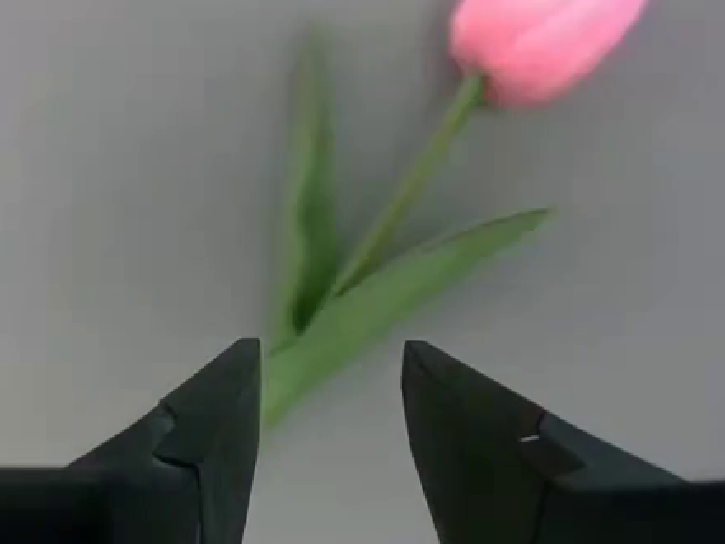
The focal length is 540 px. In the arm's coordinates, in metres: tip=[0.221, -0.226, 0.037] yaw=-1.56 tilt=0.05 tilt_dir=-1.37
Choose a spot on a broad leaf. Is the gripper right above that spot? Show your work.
Broad leaf: pixel (358, 315)
Going straight down, the gripper lands at: (320, 295)
Gap right in the image ≈ 0.010 m
Gap up in the image ≈ -0.005 m
Image right, in the arm's axes = (cos(yaw), sin(yaw)) = (cos(-1.56), sin(-1.56)) = (0.011, -1.000)
Image up, in the arm's axes = (-sin(yaw), cos(yaw)) = (1.000, 0.011)
Move = gap right * image right + gap up * image up = 0.010 * (0.011, -1.000) + (-0.005) * (1.000, 0.011) = (-0.005, -0.010) m
New position = tip + move = (0.221, -0.226) + (-0.005, -0.010) = (0.216, -0.236) m
Length of the move = sqrt((-0.005)^2 + (-0.010)^2) = 0.011 m
Lined up (within 0.02 m)? 0.011 < 0.02, so yes
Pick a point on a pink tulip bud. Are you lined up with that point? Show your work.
Pink tulip bud: pixel (541, 18)
Going straight down, the gripper lands at: (320, 295)
Gap right in the image ≈ 0.041 m
Gap up in the image ≈ 0.066 m
Image right, in the arm's axes = (cos(yaw), sin(yaw)) = (cos(-1.56), sin(-1.56)) = (0.011, -1.000)
Image up, in the arm's axes = (-sin(yaw), cos(yaw)) = (1.000, 0.011)
Move = gap right * image right + gap up * image up = 0.041 * (0.011, -1.000) + 0.066 * (1.000, 0.011) = (0.066, -0.040) m
New position = tip + move = (0.221, -0.226) + (0.066, -0.040) = (0.287, -0.266) m
Length of the move = sqrt(0.066^2 + (-0.040)^2) = 0.077 m
Lined up (within 0.02 m)? 0.077 >= 0.02, so no
